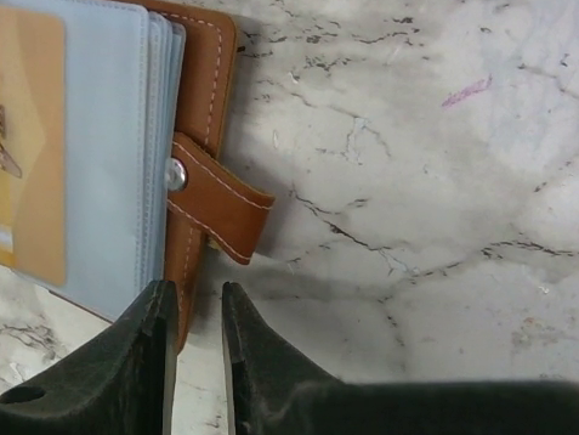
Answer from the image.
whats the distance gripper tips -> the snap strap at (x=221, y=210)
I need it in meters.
approx. 0.025 meters
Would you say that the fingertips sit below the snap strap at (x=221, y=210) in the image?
yes
